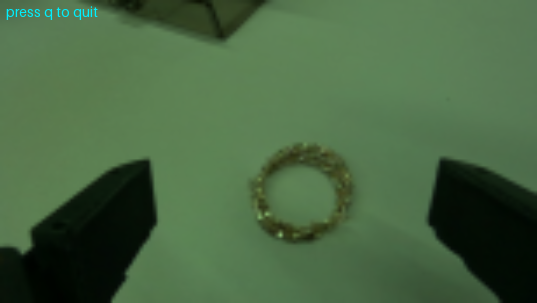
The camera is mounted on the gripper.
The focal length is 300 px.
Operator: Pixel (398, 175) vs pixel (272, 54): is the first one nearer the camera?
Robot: Yes
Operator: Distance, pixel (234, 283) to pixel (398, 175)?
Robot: That's roughly 8.7 centimetres.
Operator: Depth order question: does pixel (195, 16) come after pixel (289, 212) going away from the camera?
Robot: Yes
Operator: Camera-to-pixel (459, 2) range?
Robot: It's 20.7 centimetres away.
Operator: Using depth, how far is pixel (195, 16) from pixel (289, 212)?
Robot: That's roughly 17.2 centimetres.
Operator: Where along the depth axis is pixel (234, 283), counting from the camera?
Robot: About 12.2 centimetres from the camera.
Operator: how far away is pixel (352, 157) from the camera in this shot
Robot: Roughly 14.8 centimetres from the viewpoint.
